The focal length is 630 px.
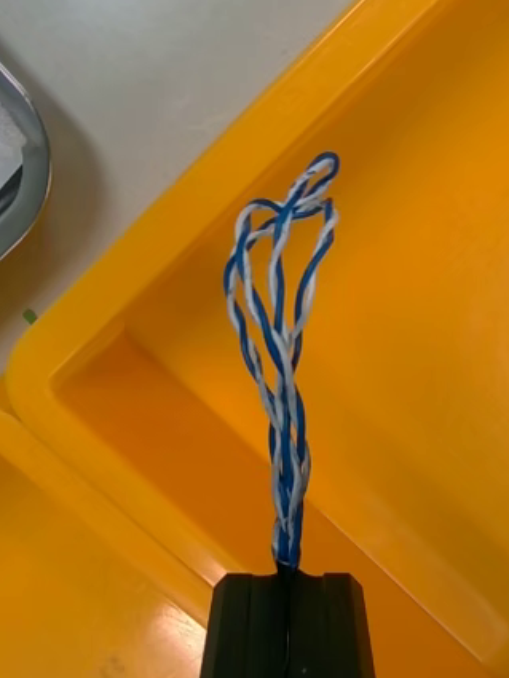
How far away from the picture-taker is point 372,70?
17.0cm

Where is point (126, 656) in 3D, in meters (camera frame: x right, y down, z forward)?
(-0.065, 0.162, 0.338)

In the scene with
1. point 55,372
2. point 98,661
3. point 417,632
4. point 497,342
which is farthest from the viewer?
point 98,661

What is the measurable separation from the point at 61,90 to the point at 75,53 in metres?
0.015

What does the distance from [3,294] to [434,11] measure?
206mm

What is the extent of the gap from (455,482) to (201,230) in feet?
0.566

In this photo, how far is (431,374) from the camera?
0.268 metres

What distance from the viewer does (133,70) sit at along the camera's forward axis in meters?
0.238

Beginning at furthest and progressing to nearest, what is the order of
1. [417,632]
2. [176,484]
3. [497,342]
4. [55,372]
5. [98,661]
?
[98,661] → [417,632] → [497,342] → [176,484] → [55,372]

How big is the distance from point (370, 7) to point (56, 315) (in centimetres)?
13.2

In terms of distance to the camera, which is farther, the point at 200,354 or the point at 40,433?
the point at 200,354

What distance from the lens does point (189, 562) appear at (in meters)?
0.234

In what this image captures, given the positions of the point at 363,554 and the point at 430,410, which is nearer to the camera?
the point at 430,410

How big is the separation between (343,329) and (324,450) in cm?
5.8

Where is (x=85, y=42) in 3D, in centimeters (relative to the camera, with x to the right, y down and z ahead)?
(-6.5, -11.4, 23.6)

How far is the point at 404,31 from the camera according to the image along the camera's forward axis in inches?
6.48

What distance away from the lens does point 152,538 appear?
0.232m

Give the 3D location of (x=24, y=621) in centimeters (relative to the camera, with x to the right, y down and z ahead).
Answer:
(-11.6, 14.3, 33.7)

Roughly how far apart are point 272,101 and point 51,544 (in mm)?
243

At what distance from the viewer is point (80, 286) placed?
0.657 ft

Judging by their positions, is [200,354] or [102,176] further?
[200,354]

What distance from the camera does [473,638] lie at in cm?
31.5

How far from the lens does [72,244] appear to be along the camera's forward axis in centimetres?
26.5
